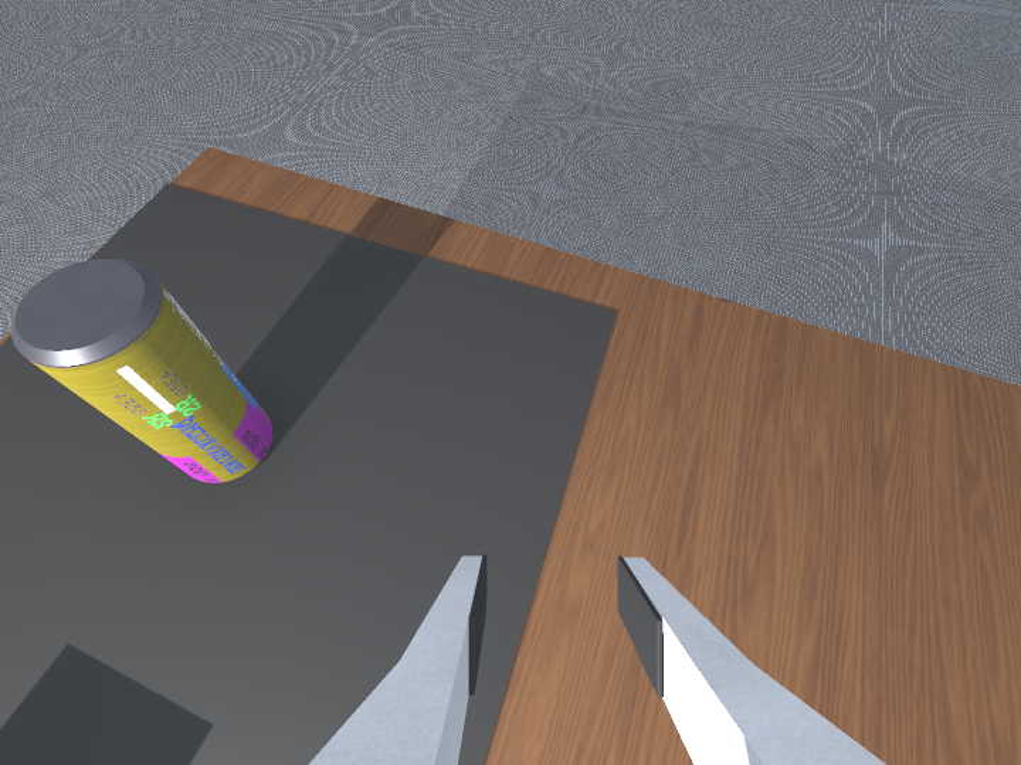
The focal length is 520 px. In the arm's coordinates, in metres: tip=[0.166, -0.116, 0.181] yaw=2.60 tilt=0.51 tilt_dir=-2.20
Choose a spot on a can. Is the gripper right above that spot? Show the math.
Can: pixel (142, 366)
Spot straight below the gripper: (522, 630)
Gap right in the picture ≈ -0.157 m
Gap up in the picture ≈ 0.083 m
Picture right, in the arm's axes = (cos(yaw), sin(yaw)) = (cos(2.60), sin(2.60)) = (-0.857, 0.516)
Picture up, in the arm's axes = (-sin(yaw), cos(yaw)) = (-0.516, -0.857)
Move = gap right · picture right + gap up · picture up = -0.157 · (-0.857, 0.516) + 0.083 · (-0.516, -0.857) = (0.092, -0.152) m
New position = tip + move = (0.166, -0.116) + (0.092, -0.152) = (0.258, -0.268) m
Length of the move = √(0.092² + (-0.152)²) = 0.178 m
Lined up (within 0.02 m)? 0.178 ≥ 0.02, so no
